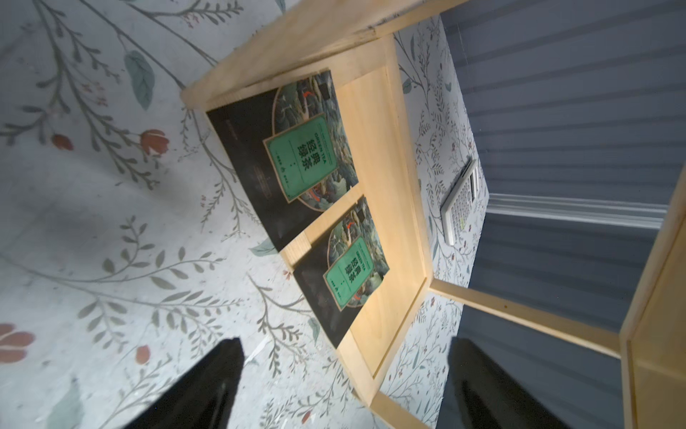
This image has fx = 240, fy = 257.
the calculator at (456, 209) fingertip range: 0.383 m.
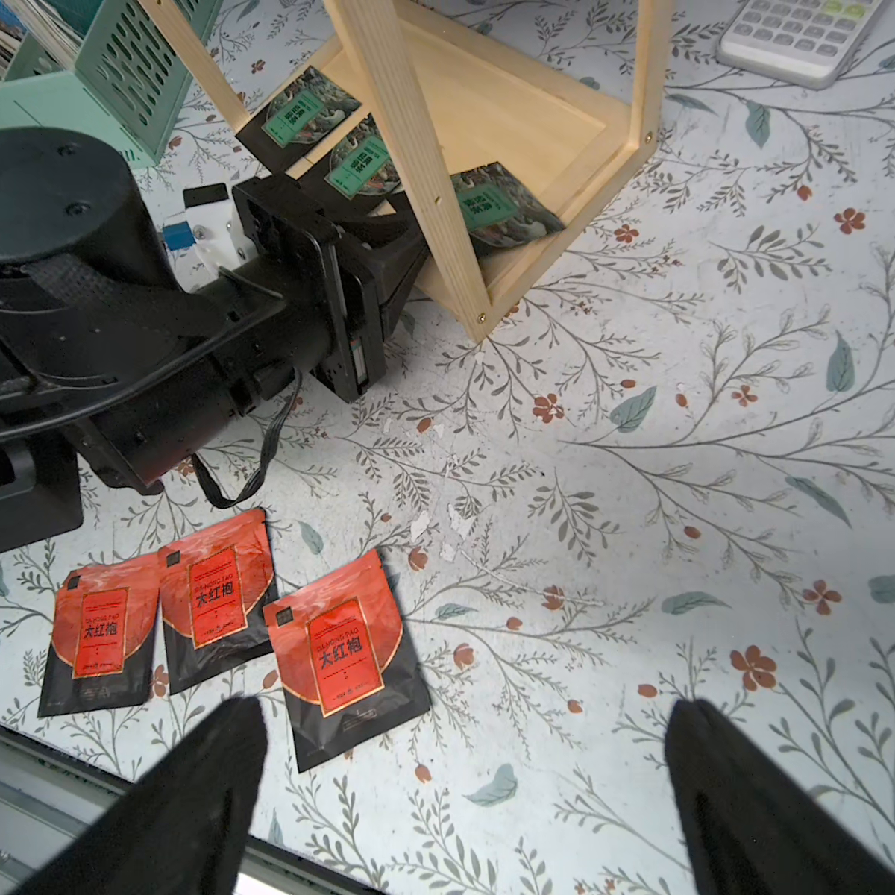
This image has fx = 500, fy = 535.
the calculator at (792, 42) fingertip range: 0.446 m.
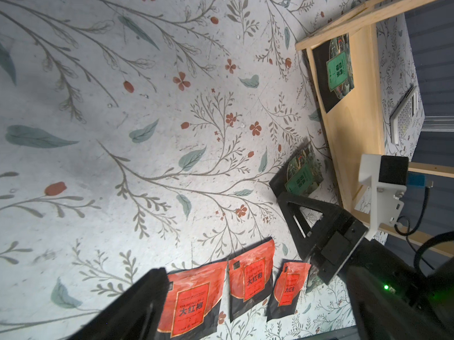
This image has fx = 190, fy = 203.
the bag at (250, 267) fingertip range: 0.177 m.
